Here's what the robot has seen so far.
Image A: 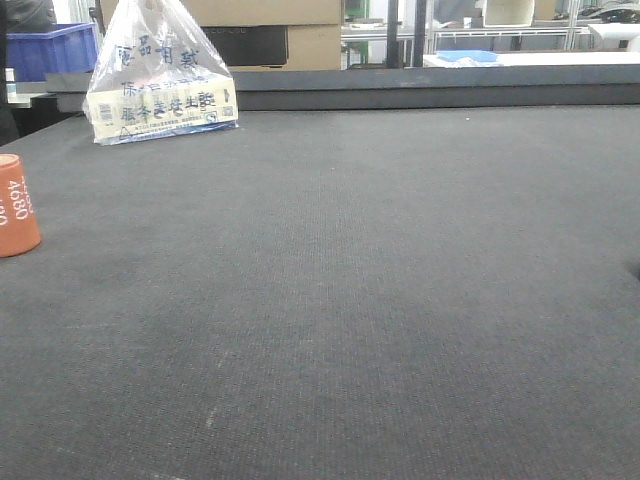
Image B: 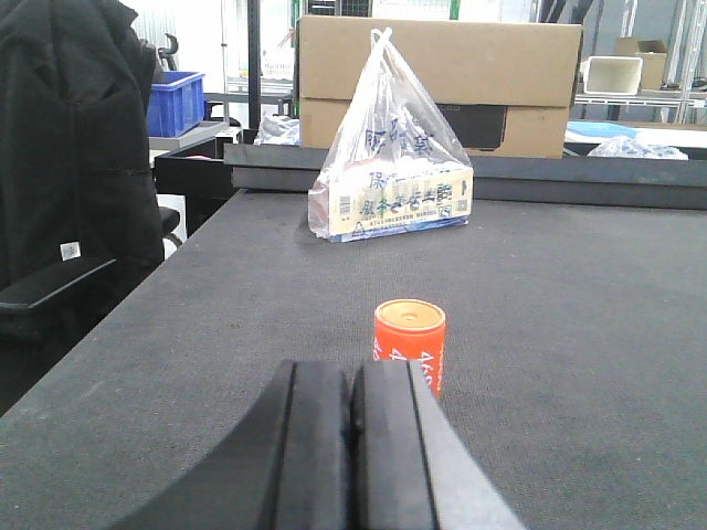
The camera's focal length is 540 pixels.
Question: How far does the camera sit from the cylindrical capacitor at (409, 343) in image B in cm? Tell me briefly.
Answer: About 33.4cm.

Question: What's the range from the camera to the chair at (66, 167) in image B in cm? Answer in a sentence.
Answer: It's roughly 93.4cm from the lens.

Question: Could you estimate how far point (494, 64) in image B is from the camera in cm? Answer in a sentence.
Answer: I'd say 87.2cm.

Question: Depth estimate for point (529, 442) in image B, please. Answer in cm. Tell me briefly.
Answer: 34.2cm from the camera.

